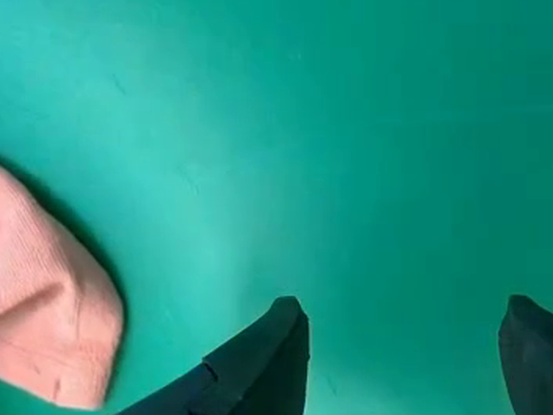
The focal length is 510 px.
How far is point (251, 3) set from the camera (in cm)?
17.8

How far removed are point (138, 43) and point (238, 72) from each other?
3.7 cm

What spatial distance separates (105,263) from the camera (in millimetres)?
178

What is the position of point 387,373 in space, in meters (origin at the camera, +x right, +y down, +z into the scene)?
(0.035, 0.052, 0.152)

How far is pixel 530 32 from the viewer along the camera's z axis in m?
0.16

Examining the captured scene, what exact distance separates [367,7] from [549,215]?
0.295 feet

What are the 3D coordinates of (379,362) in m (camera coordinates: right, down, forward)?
(0.032, 0.048, 0.153)

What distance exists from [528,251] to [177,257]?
0.11m

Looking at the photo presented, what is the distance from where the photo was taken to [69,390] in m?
0.17

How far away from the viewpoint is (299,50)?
0.565 ft

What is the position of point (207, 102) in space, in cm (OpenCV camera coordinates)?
(-2.2, -3.5, 17.6)

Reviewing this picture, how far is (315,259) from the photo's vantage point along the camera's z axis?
162 millimetres

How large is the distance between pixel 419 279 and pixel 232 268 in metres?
0.06

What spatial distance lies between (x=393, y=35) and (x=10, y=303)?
0.500 ft

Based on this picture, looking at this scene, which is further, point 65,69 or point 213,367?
point 65,69

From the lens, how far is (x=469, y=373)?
14.7 centimetres

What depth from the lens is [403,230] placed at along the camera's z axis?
15.7 centimetres

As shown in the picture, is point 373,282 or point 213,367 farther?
point 373,282

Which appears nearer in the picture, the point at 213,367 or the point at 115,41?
the point at 213,367

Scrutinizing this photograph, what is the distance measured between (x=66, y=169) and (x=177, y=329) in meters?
0.07

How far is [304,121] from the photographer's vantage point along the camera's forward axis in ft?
0.55
